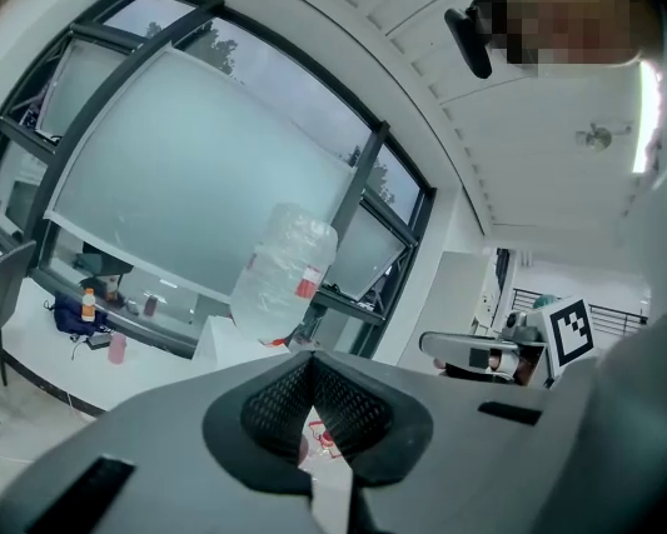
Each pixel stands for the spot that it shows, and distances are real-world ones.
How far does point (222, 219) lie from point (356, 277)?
3.728 ft

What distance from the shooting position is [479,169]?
5.427 ft

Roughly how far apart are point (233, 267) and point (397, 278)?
1455 mm

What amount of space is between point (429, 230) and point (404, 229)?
1.183ft

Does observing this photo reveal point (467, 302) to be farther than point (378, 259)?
No

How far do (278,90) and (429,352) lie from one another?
1555 mm

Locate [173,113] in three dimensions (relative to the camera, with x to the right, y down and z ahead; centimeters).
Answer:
(-87.6, -85.7, 63.9)

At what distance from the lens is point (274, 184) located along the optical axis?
3.481 feet

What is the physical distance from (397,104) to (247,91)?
1.122m

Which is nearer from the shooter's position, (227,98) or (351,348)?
(227,98)

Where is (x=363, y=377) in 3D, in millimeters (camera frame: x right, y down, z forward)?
(13, 46, 73)

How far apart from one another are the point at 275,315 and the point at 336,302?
2.878ft

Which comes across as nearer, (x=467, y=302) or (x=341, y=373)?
(x=341, y=373)

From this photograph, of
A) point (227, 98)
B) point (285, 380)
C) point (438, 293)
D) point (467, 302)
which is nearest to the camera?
point (285, 380)

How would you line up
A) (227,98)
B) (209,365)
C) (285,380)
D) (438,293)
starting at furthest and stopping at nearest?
(438,293) → (227,98) → (209,365) → (285,380)

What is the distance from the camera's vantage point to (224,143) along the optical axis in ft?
2.779

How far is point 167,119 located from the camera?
2.069 feet

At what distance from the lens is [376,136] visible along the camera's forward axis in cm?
135.6

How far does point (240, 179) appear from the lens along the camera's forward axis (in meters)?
0.944

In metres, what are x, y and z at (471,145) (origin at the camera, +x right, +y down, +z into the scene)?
(1.388, -1.170, 1.453)

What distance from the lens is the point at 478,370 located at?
0.156 metres

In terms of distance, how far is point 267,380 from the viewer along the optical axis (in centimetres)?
6.6

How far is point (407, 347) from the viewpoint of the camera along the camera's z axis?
4.913 ft
